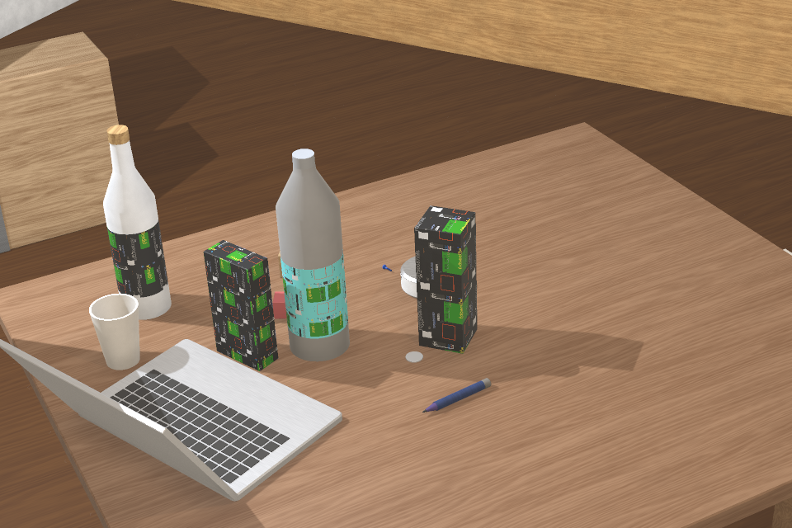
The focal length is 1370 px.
[request] What depth does the camera see the box at (241, 304) at? Use feet.
[reply] 6.2 feet
[request] Estimate the distance that separates the cup at (117, 329) and the bottle at (134, 231). Use feet.
[reply] 0.5 feet
[request] From this vantage point, how far off is the bottle at (134, 231)? Use feet.
[reply] 6.5 feet
[request] Let me know the depth of the cup at (117, 329). Use feet.
[reply] 6.3 feet
[request] Which object, the point at (295, 354) or the point at (351, 174), has more distance to the camera?
[reply] The point at (351, 174)
[request] Guess how far the point at (755, 491) is from the lens. Use feet.
[reply] 5.5 feet
[request] Distance of the point at (420, 495) from camera < 8 feet? Write 1 for yes and 0 for no.
[reply] 1
[request] Is the point at (159, 441) at a shallower depth than the point at (330, 278)? Write 1 for yes and 0 for no.
[reply] 1
